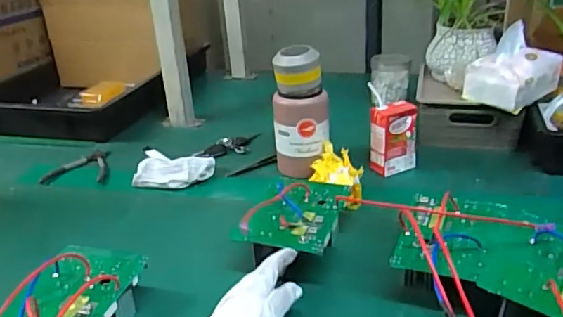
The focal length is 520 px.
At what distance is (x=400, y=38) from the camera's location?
2073mm

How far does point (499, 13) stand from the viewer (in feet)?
3.00

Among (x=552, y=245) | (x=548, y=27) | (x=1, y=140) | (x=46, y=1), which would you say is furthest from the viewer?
(x=46, y=1)

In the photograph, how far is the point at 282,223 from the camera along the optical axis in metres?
0.62

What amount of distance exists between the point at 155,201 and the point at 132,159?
0.535ft

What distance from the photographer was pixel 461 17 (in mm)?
922

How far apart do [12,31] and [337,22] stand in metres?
1.33

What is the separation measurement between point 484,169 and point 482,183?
0.05m

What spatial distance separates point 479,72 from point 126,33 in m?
0.81

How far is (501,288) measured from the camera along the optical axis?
0.50 metres

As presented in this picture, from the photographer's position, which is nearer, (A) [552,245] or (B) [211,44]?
(A) [552,245]

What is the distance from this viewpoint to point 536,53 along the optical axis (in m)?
0.85

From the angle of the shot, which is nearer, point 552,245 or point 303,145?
point 552,245

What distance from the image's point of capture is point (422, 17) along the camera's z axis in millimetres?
1980

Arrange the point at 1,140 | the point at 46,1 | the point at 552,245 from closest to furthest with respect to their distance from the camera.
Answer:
the point at 552,245, the point at 1,140, the point at 46,1

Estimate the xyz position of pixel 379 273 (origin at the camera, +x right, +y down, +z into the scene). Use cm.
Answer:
(11.6, 13.5, 61.9)

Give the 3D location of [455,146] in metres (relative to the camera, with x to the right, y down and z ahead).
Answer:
(0.304, -0.021, 0.916)

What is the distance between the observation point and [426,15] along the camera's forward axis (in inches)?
77.26

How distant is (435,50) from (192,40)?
691mm

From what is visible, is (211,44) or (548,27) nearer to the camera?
(548,27)

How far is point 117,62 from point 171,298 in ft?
2.72

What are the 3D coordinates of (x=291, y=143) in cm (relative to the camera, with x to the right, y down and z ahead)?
(1.5, -2.4, 82.0)

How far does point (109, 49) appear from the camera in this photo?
1.26 m
